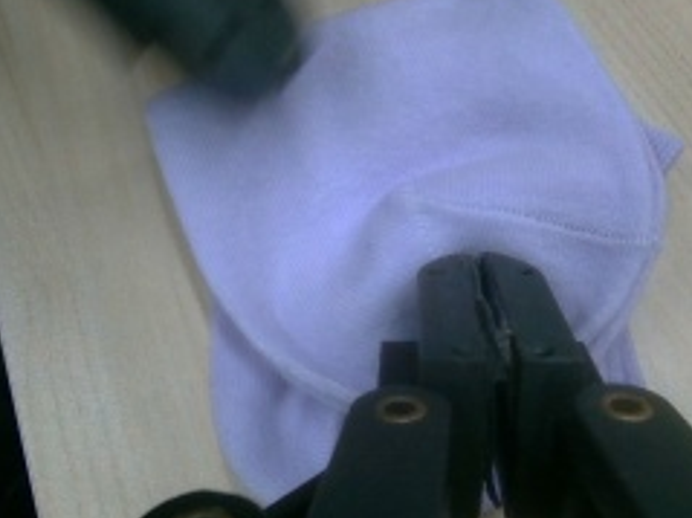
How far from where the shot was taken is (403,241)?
9.8 centimetres

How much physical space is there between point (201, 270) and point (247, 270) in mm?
24

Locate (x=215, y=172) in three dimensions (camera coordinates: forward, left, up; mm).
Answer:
(134, 26, 18)

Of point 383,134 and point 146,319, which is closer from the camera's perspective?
point 383,134

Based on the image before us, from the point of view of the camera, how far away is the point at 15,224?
146mm

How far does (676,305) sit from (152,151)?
0.116 meters

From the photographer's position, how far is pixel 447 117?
10.3cm

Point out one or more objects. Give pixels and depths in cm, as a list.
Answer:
- cloth [441, 105]: 10.4 cm

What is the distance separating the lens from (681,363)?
4.39 inches

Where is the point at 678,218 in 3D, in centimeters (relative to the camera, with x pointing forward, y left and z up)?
(12.1, -6.8, 0.8)

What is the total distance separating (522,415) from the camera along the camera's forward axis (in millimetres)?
68

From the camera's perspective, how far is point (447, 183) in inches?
3.92

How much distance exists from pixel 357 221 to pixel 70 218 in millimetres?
75

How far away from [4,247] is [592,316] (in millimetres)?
122

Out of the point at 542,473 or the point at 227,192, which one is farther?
the point at 227,192

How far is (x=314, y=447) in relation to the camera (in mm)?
98

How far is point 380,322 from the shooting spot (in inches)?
3.76

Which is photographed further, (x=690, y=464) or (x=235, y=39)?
(x=235, y=39)
